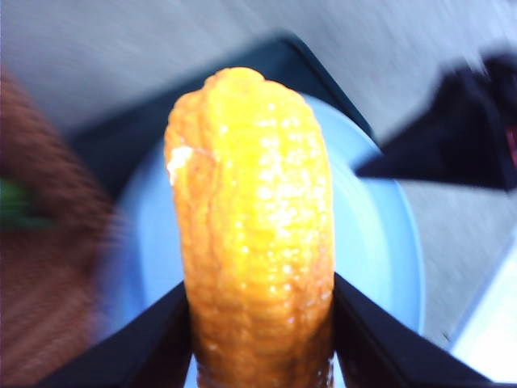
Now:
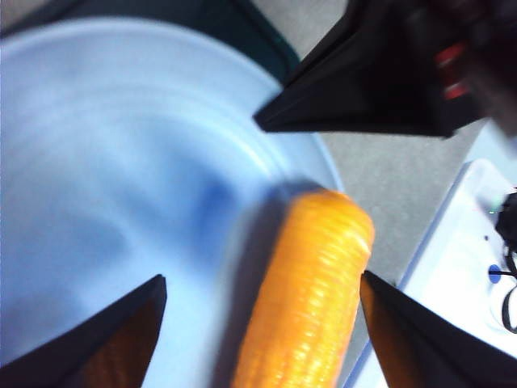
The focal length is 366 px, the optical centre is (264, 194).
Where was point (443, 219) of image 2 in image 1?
[495, 287]
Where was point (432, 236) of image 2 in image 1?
[484, 300]
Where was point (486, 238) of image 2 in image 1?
out of view
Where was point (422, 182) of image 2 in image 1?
[476, 249]
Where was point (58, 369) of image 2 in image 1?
on the gripper
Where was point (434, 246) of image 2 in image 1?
[486, 310]
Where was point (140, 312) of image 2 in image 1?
on the gripper
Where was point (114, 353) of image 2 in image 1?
on the gripper
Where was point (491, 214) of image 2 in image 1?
out of view
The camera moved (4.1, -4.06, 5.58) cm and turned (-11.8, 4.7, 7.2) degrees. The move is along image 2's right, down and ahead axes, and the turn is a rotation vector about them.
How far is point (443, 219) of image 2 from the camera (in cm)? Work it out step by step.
In image 1: (495, 287)
Lens distortion: small
Without the rotation = (495, 287) rotated by (11.8, -4.7, -7.2) degrees = (455, 182)
Disparity in y = 182 − 219 = -37 px
Pixels from centre = 182 − 194 = -12 px
Depth = (focal length × move down − pixels from centre × move ahead) ÷ disparity = (366 × (-4.06) − (-12) × 5.58) ÷ (-37) = (-1485.96 − (-66.96)) ÷ (-37) = -1419 ÷ (-37) = 38.4 cm
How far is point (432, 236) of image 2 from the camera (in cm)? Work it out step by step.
In image 1: (484, 300)
Lens distortion: small
Without the rotation = (484, 300) rotated by (11.8, -4.7, -7.2) degrees = (445, 195)
Disparity in y = 195 − 236 = -41 px
Pixels from centre = 195 − 194 = 1 px
Depth = (focal length × move down − pixels from centre × move ahead) ÷ disparity = (366 × (-4.06) − 1 × 5.58) ÷ (-41) = (-1485.96 − 5.58) ÷ (-41) = -1491.54 ÷ (-41) = 36.4 cm
